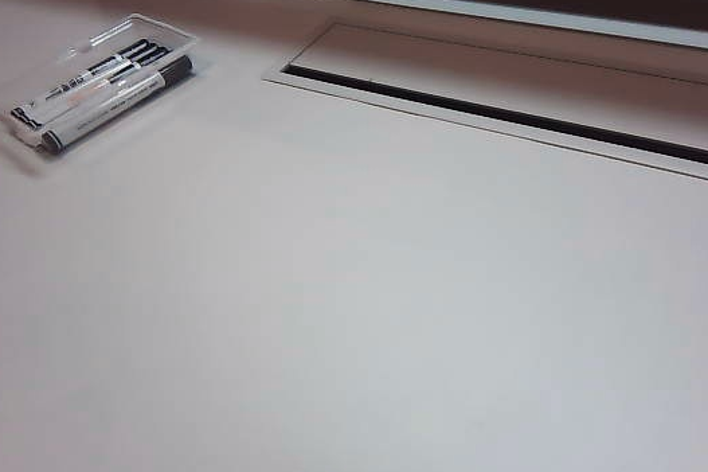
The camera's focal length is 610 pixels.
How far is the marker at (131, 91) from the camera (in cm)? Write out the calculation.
Real size ≈ 14.6 cm
Opposite edges: (43, 144), (188, 59)
Apparent size = √((188 − 43)² + (144 − 59)²) = 168 px
Distance = focal length × real size ÷ apparent size = 610 × 14.6 ÷ 168 = 53.0 cm
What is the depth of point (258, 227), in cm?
41.6
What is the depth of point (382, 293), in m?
0.36
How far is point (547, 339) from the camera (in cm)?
32.9
